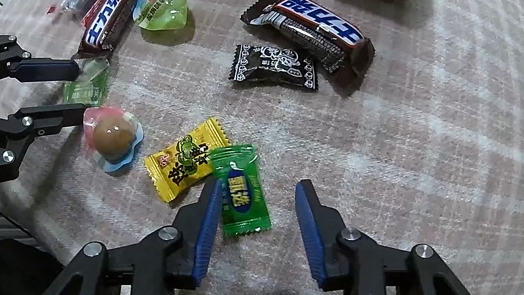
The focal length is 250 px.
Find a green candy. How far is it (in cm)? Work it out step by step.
Pixel: (234, 164)
Endpoints: (231, 145), (247, 233)
Apparent size = √((247 − 231)² + (233 − 145)²) = 89 px
Actual size ≈ 4.7 cm
Depth = focal length × actual size / apparent size = 250 × 4.7 / 89 = 13.2 cm
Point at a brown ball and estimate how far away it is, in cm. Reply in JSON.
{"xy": [113, 133], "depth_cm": 13.4}
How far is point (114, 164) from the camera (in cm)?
13.7
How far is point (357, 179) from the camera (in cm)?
12.7
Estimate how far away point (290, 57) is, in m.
0.15
